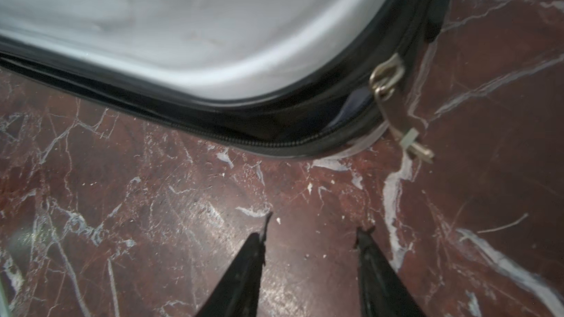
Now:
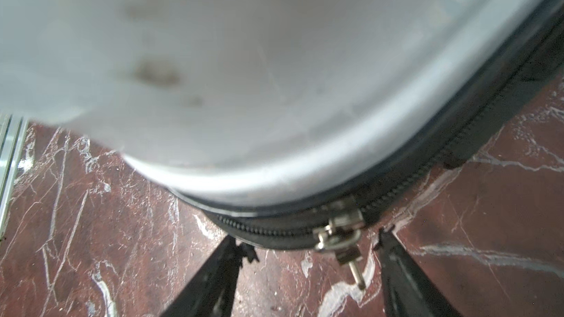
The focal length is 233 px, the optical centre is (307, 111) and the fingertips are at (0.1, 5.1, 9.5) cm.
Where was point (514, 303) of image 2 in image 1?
[512, 108]
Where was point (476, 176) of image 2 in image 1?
[449, 41]
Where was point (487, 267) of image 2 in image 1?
[485, 97]
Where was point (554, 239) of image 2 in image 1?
[516, 52]
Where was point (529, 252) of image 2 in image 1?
[506, 70]
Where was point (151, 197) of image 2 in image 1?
[184, 220]
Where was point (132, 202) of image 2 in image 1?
[166, 237]
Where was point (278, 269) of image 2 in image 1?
[336, 199]
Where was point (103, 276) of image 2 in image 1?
[174, 314]
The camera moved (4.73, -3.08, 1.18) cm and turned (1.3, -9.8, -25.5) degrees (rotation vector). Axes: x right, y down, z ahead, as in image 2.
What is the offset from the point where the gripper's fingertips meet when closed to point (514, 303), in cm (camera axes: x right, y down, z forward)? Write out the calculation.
Match in image 1: (512, 108)
Lens distortion: small, but non-square pixels can throw off triangulation
Depth ≈ 14.0 cm
Right of the camera ≈ 12.5 cm
Down from the camera ≈ 10.8 cm
From the fingertips = (right, down, depth) − fingertips = (12.5, 10.8, 14.0) − (0.1, 5.1, 9.5) = (12.4, 5.7, 4.5) cm
Would the fingertips close on that exact spot? no
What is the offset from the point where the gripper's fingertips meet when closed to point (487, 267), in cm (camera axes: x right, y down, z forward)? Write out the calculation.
Match in image 1: (485, 97)
Lens distortion: small, but non-square pixels can throw off triangulation
Depth ≈ 15.0 cm
Right of the camera ≈ 11.6 cm
Down from the camera ≈ 9.4 cm
From the fingertips = (right, down, depth) − fingertips = (11.6, 9.4, 15.0) − (0.1, 5.1, 9.5) = (11.5, 4.3, 5.5) cm
Would the fingertips close on that exact spot? no
